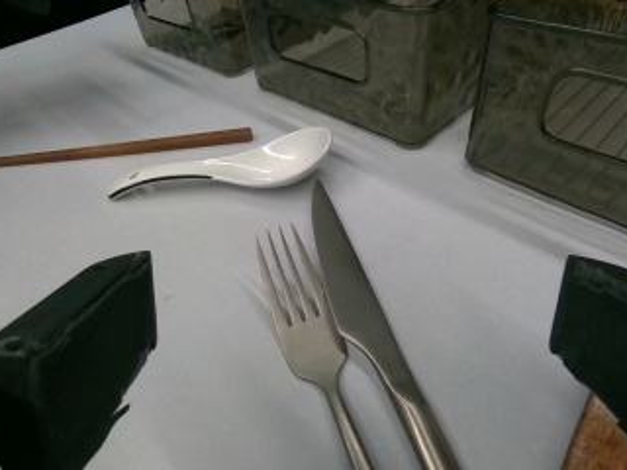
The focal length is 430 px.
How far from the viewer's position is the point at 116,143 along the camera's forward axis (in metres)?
0.284

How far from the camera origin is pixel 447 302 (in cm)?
17.0

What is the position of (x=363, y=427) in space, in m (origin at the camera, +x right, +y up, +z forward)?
(0.016, -0.064, 0.141)

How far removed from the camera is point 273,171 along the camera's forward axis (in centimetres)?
22.6

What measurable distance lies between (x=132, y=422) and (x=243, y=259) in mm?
81

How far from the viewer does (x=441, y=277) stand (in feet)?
0.588

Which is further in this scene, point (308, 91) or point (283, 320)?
point (308, 91)

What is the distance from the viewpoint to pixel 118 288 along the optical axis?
72 millimetres

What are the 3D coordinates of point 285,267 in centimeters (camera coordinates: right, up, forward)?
(-1.3, -1.5, 19.4)

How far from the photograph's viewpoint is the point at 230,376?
0.159 meters

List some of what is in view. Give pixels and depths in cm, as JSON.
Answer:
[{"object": "steel table knife", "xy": [355, 294], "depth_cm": 17.5}, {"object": "steel fork", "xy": [304, 324], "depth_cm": 17.0}]

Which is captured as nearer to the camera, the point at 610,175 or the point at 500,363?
the point at 500,363

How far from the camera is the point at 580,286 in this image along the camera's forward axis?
76mm

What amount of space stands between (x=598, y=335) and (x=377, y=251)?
12.2cm

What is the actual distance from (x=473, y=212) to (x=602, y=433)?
106 mm

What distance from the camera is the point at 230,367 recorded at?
16.2 cm

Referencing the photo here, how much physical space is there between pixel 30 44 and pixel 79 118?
0.240 m

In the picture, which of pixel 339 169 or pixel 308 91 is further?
pixel 308 91
